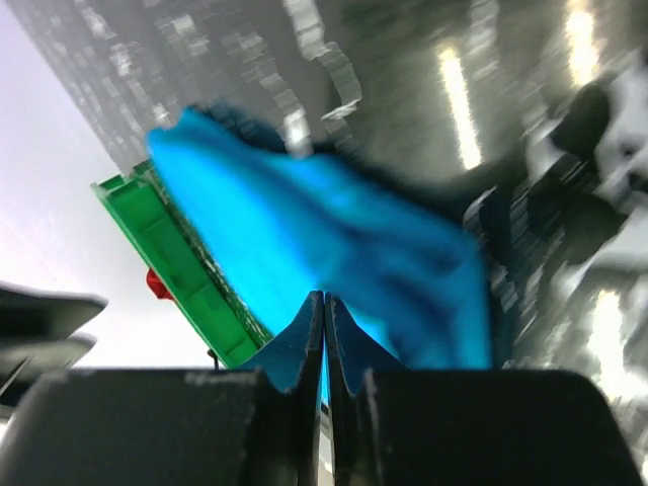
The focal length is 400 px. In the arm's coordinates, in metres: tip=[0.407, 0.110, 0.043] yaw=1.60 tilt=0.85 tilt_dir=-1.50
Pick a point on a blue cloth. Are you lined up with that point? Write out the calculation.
Blue cloth: pixel (334, 243)
Spot straight below the gripper: (346, 281)
Error right in the picture ≈ -0.013 m
Error up in the picture ≈ 0.007 m
Picture right, in the arm's axes = (cos(yaw), sin(yaw)) = (cos(1.60), sin(1.60)) = (-0.029, 1.000)
Picture up, in the arm's axes = (-sin(yaw), cos(yaw)) = (-1.000, -0.029)
Move = error right × picture right + error up × picture up = -0.013 × (-0.029, 1.000) + 0.007 × (-1.000, -0.029) = (-0.007, -0.013) m
Target = tip + move = (0.407, 0.110) + (-0.007, -0.013) = (0.400, 0.097) m
Distance to move = √((-0.007)² + (-0.013)²) = 0.015 m
Lined up (within 0.02 m)? 0.015 < 0.02, so yes
